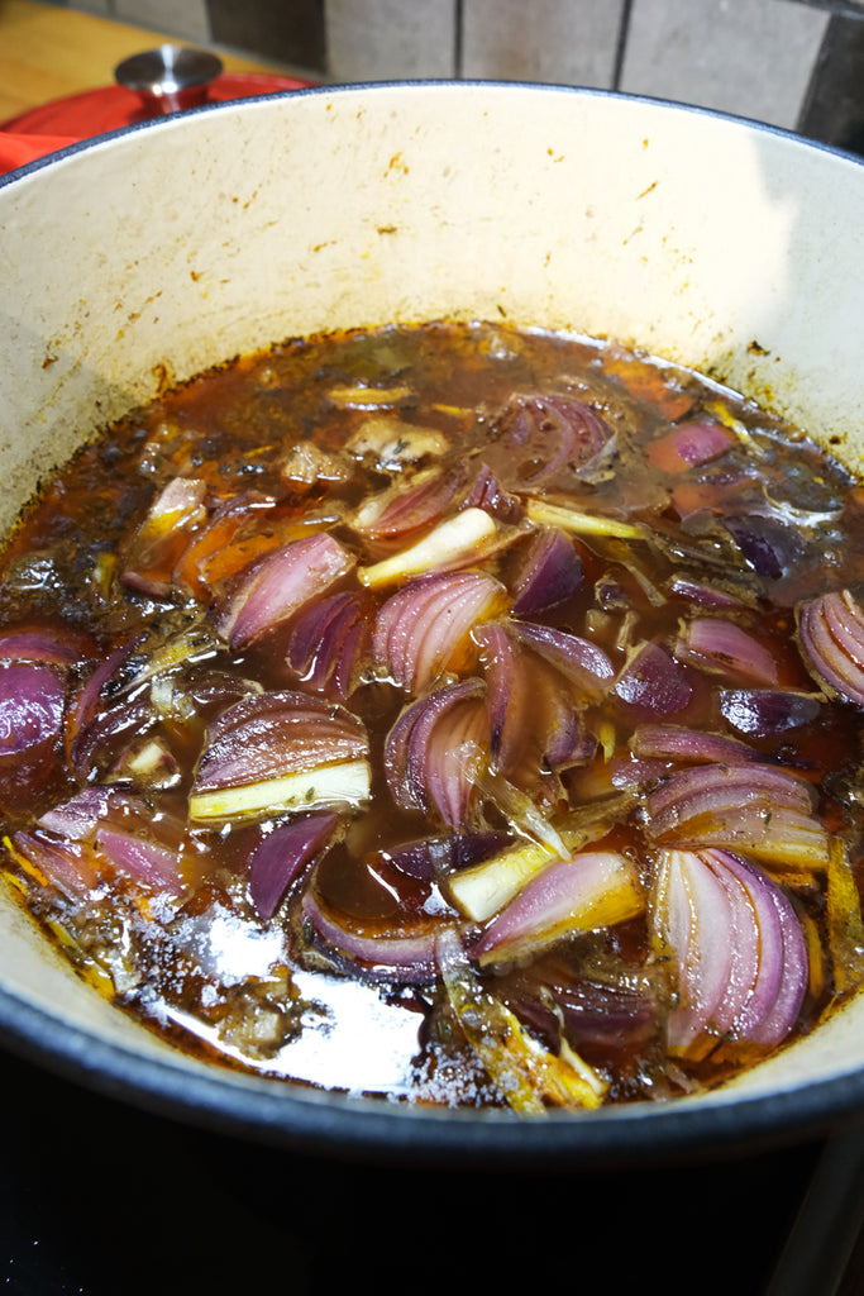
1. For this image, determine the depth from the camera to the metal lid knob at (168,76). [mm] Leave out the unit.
543
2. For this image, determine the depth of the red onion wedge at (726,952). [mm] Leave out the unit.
337
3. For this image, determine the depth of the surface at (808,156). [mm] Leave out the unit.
457
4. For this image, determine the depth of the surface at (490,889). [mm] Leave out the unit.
351
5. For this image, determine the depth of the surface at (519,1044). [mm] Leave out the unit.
330
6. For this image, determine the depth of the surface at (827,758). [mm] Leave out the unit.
388
